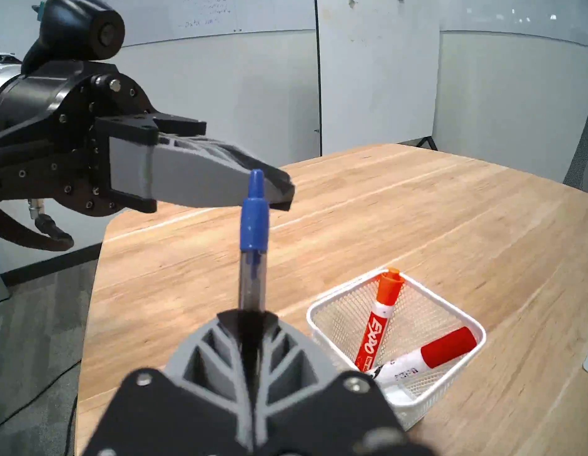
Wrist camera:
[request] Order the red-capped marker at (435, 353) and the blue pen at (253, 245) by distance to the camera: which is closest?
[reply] The blue pen.
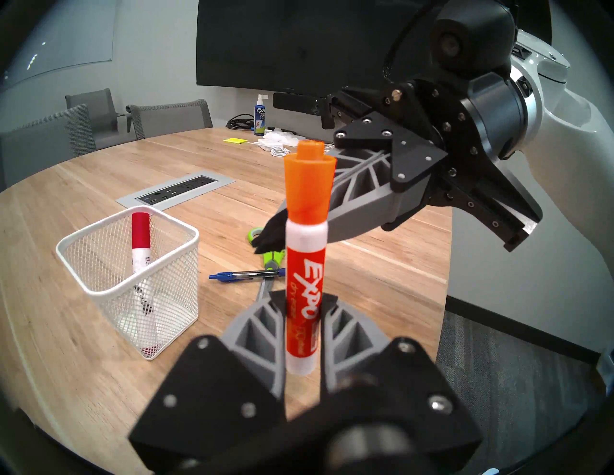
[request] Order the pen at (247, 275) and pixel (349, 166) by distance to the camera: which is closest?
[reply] Pixel (349, 166).
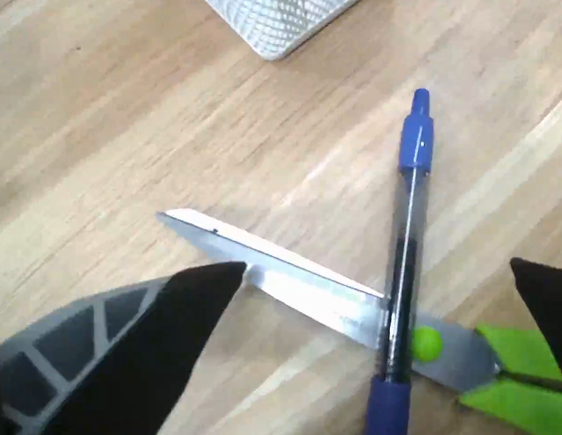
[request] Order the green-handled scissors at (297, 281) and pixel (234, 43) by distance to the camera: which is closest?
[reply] The green-handled scissors at (297, 281).
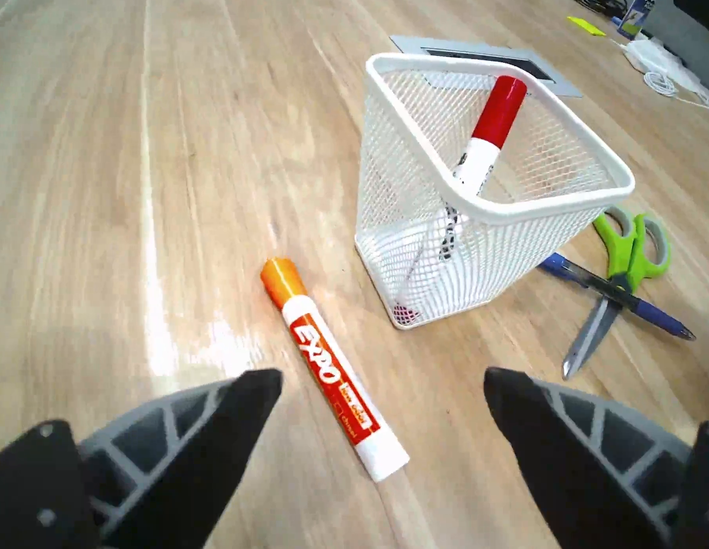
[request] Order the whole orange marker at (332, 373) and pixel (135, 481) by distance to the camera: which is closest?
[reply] Pixel (135, 481).
